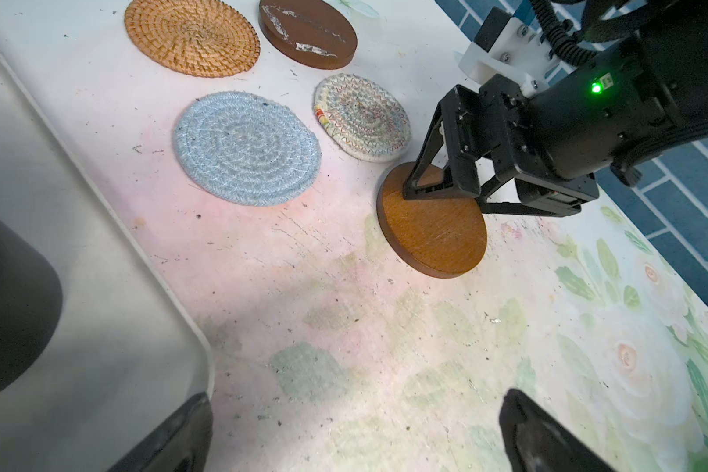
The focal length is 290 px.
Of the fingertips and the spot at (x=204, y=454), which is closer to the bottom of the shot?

The spot at (x=204, y=454) is closer to the bottom edge than the fingertips.

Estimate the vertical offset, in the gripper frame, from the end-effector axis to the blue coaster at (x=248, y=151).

For the arm to point straight at the blue coaster at (x=248, y=151), its up/down shift in the tool frame is 3.8 centimetres up.

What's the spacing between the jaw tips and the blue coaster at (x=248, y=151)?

The blue coaster at (x=248, y=151) lies roughly 19.3 centimetres from the fingertips.

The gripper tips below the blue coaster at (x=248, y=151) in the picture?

Yes.

